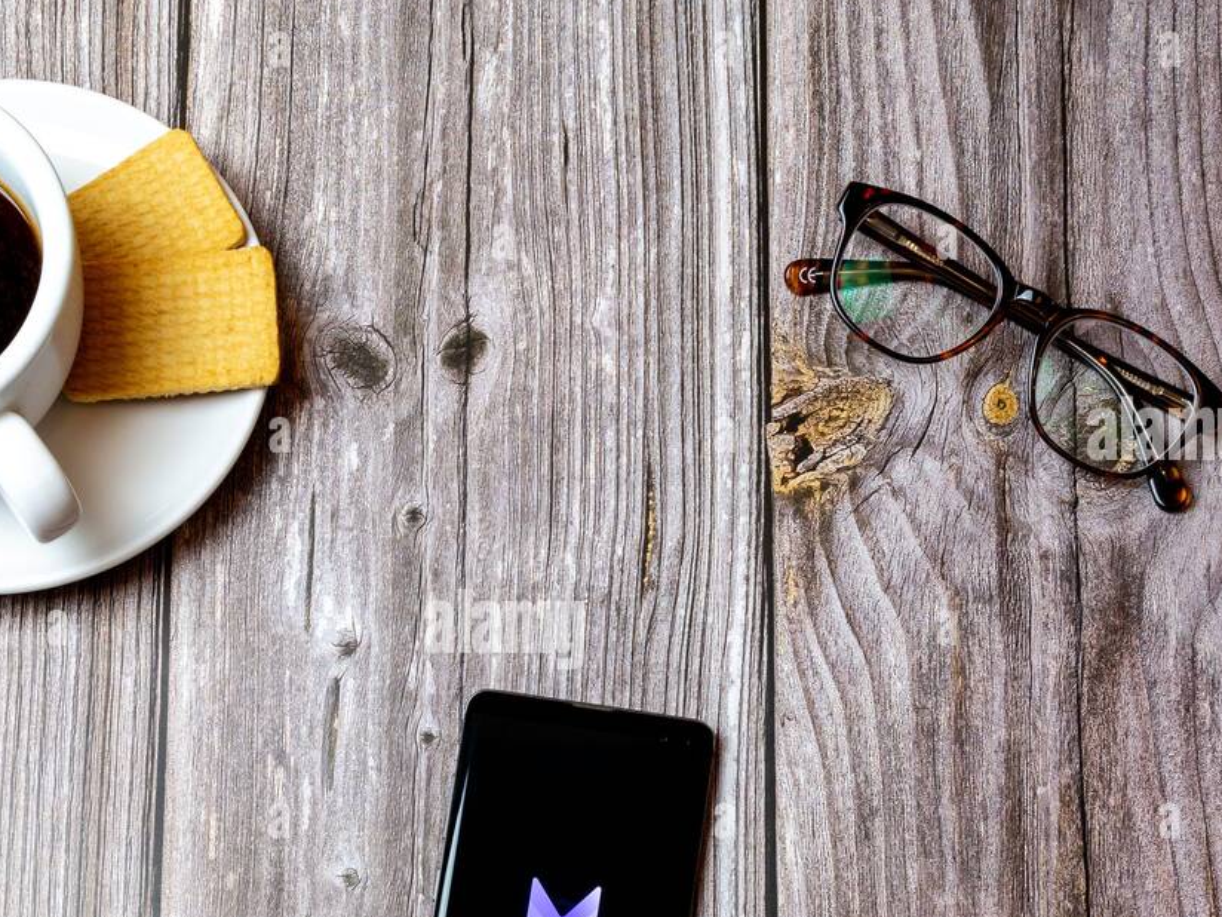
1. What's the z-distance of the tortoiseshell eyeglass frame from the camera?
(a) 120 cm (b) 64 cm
b
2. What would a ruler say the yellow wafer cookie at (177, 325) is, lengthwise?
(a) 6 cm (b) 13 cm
a
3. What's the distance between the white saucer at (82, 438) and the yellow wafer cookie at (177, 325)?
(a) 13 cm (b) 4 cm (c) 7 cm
b
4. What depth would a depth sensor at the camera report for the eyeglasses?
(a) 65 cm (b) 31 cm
a
